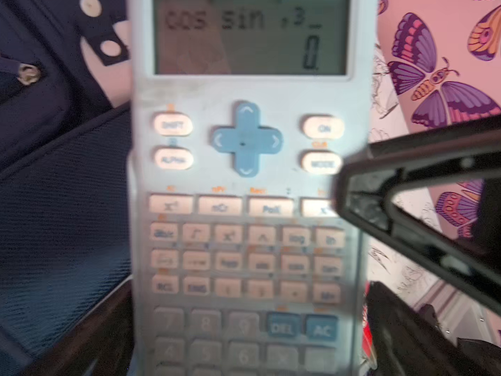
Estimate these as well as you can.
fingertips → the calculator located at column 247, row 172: 5 centimetres
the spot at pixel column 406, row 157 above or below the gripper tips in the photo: above
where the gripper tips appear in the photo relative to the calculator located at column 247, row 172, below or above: below
